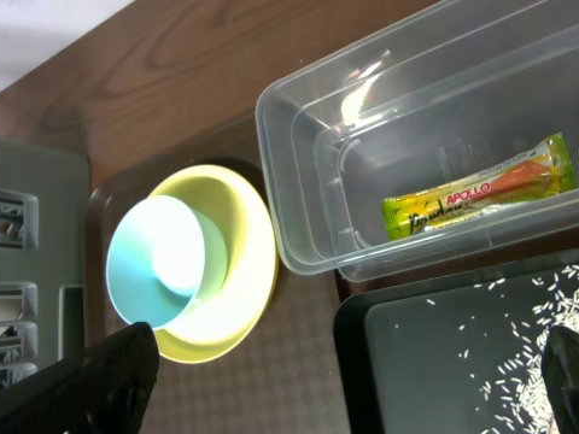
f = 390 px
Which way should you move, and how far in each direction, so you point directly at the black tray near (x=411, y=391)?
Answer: right by 4.9 centimetres, then down by 17.1 centimetres
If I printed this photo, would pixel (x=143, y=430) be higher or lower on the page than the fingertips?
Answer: lower
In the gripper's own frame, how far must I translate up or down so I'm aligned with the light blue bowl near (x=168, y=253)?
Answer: down by 13.1 centimetres
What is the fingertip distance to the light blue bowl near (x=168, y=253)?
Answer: 35.6 centimetres
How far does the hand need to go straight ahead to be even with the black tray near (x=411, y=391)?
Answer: 14.1 centimetres
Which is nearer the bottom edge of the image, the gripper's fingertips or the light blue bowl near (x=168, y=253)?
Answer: the gripper's fingertips
